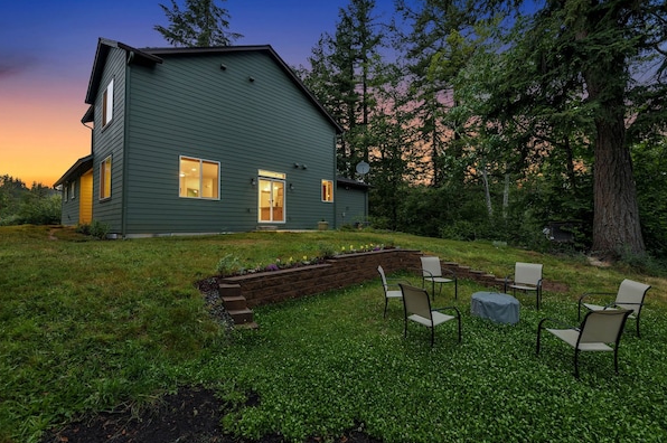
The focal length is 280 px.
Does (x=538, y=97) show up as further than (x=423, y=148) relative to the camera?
No

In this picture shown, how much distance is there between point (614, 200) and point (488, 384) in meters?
9.62

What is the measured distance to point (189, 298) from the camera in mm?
4084

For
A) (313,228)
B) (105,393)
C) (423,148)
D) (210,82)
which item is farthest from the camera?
(423,148)

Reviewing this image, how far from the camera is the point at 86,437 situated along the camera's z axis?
2.01m

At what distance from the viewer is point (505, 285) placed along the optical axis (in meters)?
5.66

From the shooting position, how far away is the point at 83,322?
323 centimetres

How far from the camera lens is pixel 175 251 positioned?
261 inches

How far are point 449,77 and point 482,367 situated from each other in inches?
708

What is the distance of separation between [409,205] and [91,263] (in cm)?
1546

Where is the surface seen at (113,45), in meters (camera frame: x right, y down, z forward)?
(-7.34, -5.89, 9.56)

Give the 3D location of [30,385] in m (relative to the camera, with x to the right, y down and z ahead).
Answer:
(-2.46, 1.33, 2.35)

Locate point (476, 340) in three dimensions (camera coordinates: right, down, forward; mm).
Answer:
(1868, 1559, 3707)

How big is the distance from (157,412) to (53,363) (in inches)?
47.3

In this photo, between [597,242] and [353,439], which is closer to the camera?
[353,439]

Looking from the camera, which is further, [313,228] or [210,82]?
[313,228]

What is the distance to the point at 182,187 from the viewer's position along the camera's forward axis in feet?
33.0

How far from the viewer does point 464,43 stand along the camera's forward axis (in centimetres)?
1553

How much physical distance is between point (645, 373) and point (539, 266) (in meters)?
2.78

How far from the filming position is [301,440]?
6.73ft

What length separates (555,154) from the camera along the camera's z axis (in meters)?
10.9

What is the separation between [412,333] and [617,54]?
9.55 m

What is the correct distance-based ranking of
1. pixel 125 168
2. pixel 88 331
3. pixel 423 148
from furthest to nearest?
pixel 423 148, pixel 125 168, pixel 88 331
